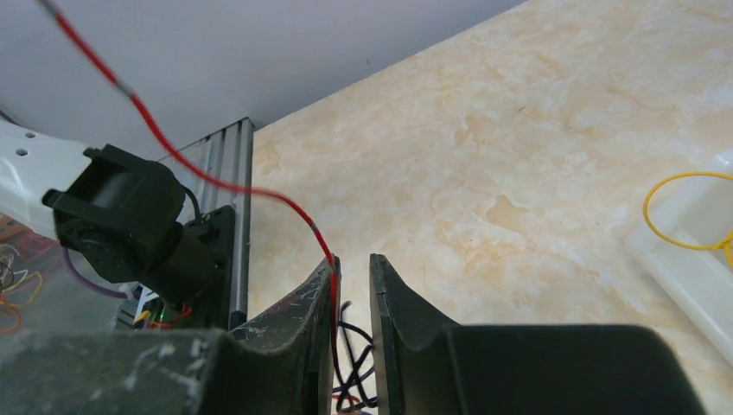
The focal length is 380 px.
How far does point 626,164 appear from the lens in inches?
11.48

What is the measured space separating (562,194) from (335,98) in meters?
0.35

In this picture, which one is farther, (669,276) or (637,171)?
(637,171)

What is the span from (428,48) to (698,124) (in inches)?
13.39

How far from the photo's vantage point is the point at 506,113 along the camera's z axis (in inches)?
15.06

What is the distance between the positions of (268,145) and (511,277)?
1.245ft

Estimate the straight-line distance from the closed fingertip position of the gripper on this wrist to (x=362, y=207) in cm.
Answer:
22.7

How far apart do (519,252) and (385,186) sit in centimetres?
15.0

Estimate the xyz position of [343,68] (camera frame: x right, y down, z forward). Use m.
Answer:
(-0.036, -0.220, 0.580)

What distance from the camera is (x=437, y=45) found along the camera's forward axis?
52.9cm

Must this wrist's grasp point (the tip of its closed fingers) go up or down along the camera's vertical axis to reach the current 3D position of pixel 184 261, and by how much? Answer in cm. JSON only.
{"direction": "down", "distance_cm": 2.6}

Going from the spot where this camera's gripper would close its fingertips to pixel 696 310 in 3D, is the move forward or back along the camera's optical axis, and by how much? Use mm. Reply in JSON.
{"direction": "forward", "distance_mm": 37}

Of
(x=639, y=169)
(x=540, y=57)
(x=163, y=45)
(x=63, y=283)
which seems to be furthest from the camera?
(x=163, y=45)

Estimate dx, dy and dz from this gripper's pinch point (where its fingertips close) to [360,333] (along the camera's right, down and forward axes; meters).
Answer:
(0.000, 0.073, 0.133)

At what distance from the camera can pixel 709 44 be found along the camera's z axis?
13.37 inches

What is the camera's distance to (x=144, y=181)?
0.955 ft

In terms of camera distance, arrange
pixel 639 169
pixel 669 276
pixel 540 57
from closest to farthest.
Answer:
pixel 669 276 < pixel 639 169 < pixel 540 57

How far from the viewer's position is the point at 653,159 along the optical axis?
0.29 metres

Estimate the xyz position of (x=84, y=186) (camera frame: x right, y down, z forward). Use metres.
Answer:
(-0.208, -0.017, 0.272)

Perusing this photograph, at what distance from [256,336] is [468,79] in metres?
0.44

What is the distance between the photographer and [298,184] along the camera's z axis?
1.443 ft

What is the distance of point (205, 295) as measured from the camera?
0.36m

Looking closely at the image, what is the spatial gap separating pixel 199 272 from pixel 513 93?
0.37 metres

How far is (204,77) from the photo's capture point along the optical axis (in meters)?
0.55

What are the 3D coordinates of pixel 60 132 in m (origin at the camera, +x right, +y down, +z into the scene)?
(-0.468, -0.118, 0.564)

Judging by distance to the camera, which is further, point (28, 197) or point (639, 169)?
point (639, 169)
